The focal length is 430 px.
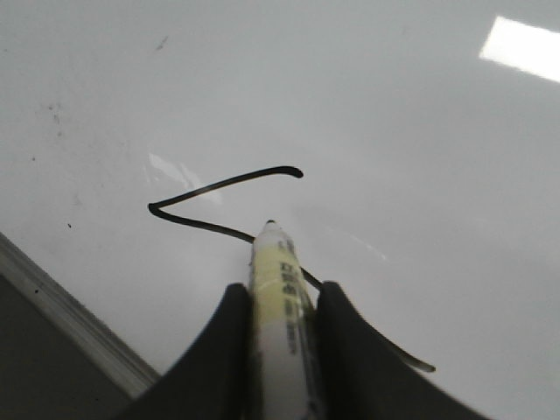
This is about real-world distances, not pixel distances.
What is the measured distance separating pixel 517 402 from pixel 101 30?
0.278 metres

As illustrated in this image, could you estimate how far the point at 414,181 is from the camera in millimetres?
184

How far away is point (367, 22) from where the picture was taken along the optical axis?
0.196 m

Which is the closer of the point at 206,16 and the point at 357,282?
the point at 357,282

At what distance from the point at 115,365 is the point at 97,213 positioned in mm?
83

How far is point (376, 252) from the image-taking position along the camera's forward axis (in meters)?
0.188

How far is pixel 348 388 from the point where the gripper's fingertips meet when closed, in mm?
50

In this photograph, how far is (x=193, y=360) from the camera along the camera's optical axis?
0.078m

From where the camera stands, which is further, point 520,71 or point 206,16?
point 206,16

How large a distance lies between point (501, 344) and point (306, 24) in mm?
163

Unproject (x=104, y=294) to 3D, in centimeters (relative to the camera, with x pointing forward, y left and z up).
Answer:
(23.9, 9.9, -5.2)

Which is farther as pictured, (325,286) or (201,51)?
(201,51)

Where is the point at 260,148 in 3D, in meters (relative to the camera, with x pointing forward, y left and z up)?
(0.212, 0.012, 0.026)

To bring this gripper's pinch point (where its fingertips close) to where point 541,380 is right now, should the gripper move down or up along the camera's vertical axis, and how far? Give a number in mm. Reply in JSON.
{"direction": "down", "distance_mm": 36}

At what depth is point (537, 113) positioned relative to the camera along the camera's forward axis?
16.9cm

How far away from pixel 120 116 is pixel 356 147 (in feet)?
0.448

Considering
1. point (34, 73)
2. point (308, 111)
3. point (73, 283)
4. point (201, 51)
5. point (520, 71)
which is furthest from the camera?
point (34, 73)

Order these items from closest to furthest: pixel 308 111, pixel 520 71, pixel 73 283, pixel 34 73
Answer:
pixel 520 71, pixel 308 111, pixel 73 283, pixel 34 73

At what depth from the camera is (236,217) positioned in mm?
214

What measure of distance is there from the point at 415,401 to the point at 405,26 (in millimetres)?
168

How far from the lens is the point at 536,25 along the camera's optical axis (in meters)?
0.171

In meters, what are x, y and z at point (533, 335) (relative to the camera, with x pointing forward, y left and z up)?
(0.165, -0.095, -0.051)

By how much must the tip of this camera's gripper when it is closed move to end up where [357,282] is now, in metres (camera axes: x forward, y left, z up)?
(0.073, -0.032, -0.004)

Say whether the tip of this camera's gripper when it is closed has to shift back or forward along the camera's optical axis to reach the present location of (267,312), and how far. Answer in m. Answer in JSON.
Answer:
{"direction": "back", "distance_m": 0.022}

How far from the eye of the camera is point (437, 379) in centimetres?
17.6

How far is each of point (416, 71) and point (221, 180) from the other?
0.105 meters

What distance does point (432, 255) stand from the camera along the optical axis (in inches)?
7.08
